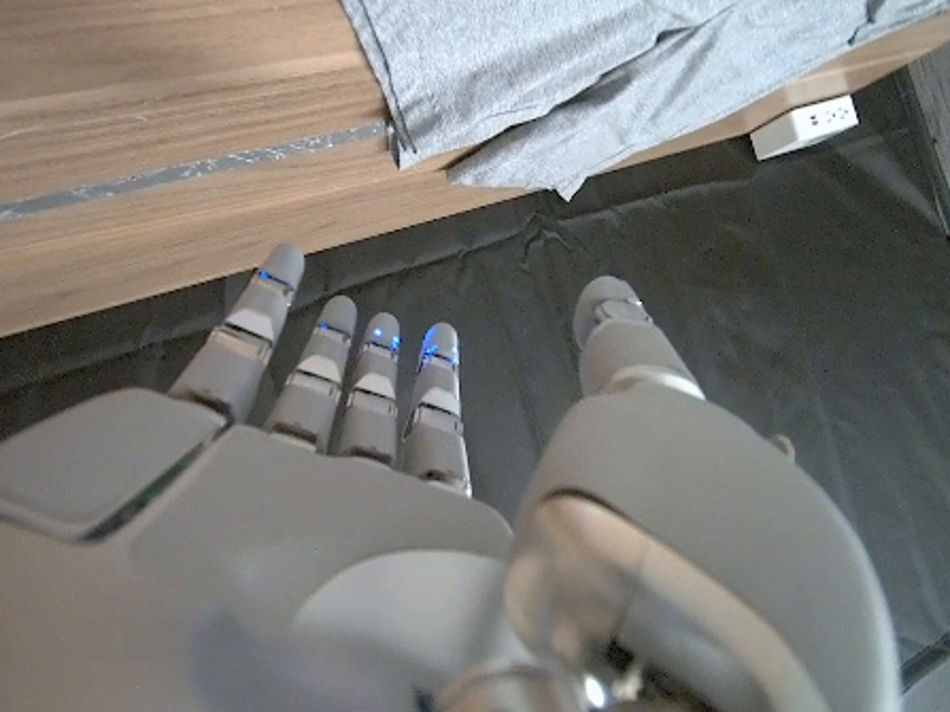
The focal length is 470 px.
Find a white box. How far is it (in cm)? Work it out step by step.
Pixel: (812, 122)
Opposite edges: (753, 144), (854, 110)
Apparent size = sqrt((854 - 753)^2 + (144 - 110)^2) = 107 px
Actual size: about 17.5 cm
Distance from the camera = focal length * actual size / apparent size = 470 * 17.5 / 107 = 76.9 cm
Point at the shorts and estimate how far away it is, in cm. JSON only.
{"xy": [634, 32], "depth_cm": 29.8}
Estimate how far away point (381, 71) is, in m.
0.252
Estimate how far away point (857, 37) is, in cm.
44.7
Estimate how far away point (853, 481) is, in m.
0.750
